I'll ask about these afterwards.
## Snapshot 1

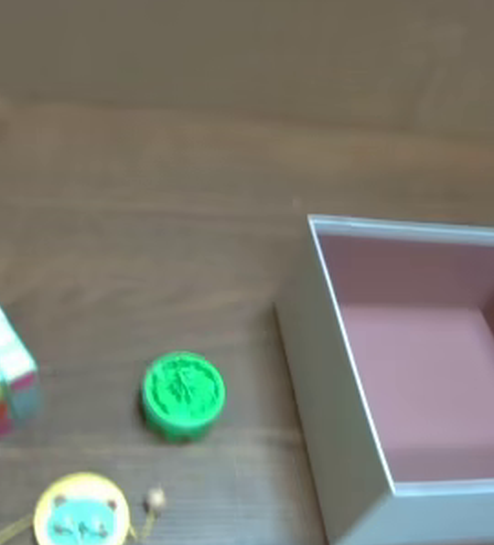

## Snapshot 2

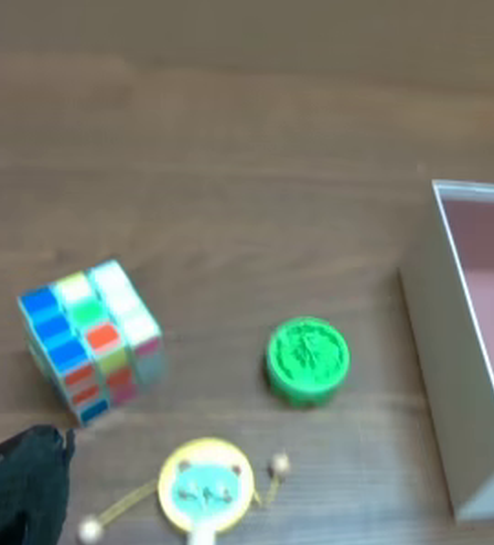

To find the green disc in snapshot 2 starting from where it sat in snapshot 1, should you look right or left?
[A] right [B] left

A

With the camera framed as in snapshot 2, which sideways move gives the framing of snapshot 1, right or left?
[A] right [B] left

A

